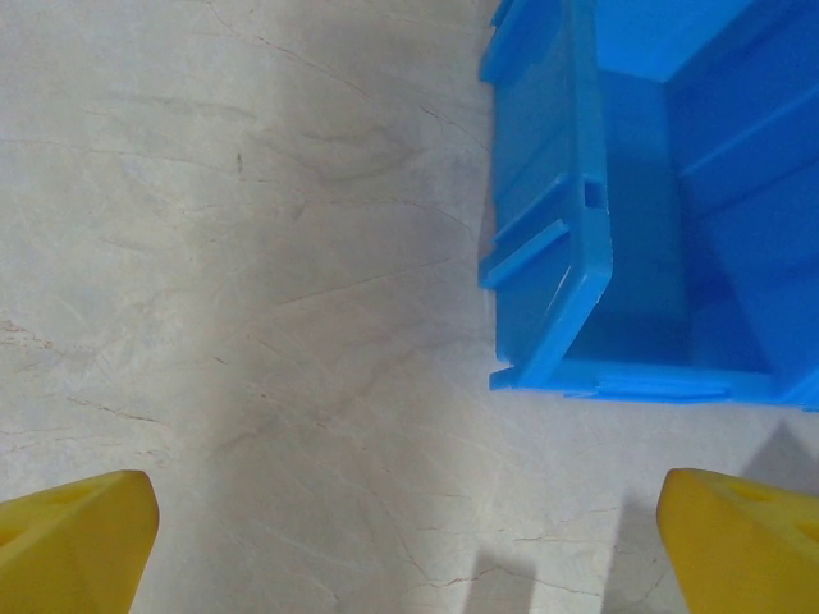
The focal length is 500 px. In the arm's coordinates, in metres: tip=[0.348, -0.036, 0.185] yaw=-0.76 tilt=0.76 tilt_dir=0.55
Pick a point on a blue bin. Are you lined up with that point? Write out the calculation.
Blue bin: pixel (649, 269)
Spot straight below the gripper: (325, 470)
Gap right in the picture ~ 0.197 m
Gap up in the picture ~ 0.117 m
Picture right, in the arm's axes = (cos(yaw), sin(yaw)) = (cos(-0.76), sin(-0.76)) = (0.725, -0.689)
Picture up, in the arm's axes = (-sin(yaw), cos(yaw)) = (0.689, 0.725)
Move = gap right * picture right + gap up * picture up = 0.197 * (0.725, -0.689) + 0.117 * (0.689, 0.725) = (0.223, -0.051) m
Target = tip + move = (0.348, -0.036) + (0.223, -0.051) = (0.571, -0.087) m
Distance to move = sqrt(0.223**2 + (-0.051)**2) = 0.229 m
Lined up (within 0.02 m)? 0.229 >= 0.02, so no
